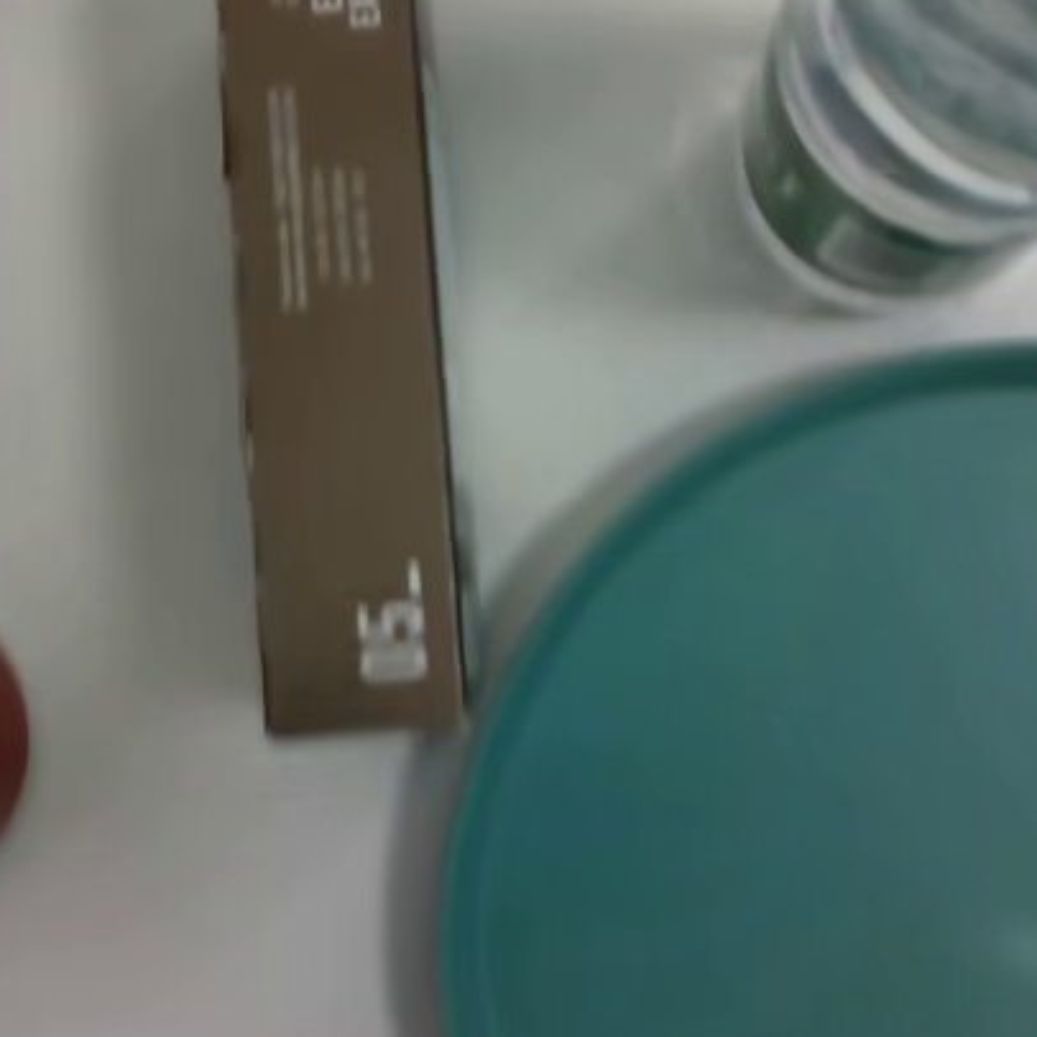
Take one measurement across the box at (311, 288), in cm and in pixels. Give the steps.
True span ≈ 3.3 cm
Endpoints: (237, 294), (438, 279)
Span in pixels = √((438 - 237)² + (294 - 279)²) = 202 px
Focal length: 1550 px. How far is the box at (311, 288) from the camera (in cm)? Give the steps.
Depth = focal length · true span / span in pixels = 1550 · 3.3 / 202 = 25.3 cm
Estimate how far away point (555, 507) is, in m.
0.306
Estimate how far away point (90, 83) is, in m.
0.322
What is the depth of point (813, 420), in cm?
29.3
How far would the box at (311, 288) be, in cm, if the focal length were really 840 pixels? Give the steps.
Depth = focal length · true span / span in pixels = 840 · 3.3 / 202 = 13.7 cm
